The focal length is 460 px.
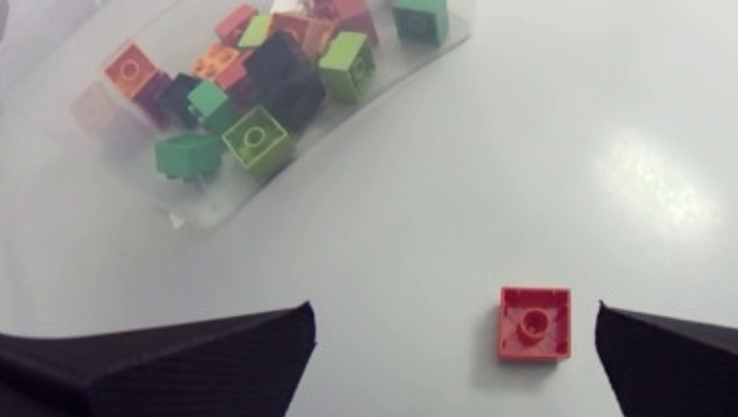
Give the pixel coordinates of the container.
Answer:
(51, 11)

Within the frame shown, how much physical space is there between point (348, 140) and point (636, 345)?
222 mm

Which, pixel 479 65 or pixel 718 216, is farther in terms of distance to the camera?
pixel 479 65

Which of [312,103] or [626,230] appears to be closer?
[626,230]

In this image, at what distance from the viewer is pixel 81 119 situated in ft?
0.51

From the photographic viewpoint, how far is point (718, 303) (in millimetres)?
182

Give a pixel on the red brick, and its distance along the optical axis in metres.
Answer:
[531, 325], 0.191 metres

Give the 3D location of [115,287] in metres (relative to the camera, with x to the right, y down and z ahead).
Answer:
(-0.175, 0.052, 0.274)

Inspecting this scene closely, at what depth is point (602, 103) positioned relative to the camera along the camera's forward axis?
0.818ft

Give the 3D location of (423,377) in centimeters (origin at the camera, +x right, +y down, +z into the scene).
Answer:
(2.4, 8.1, 20.8)

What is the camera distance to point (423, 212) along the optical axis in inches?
9.66

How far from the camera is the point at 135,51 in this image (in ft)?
0.50

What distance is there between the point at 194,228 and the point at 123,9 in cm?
16.5

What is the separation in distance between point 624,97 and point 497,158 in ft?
0.31

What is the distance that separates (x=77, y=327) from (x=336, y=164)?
220 mm

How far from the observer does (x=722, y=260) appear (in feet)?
0.62

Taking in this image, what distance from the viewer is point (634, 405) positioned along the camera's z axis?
77 mm

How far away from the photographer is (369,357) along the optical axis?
0.22 meters
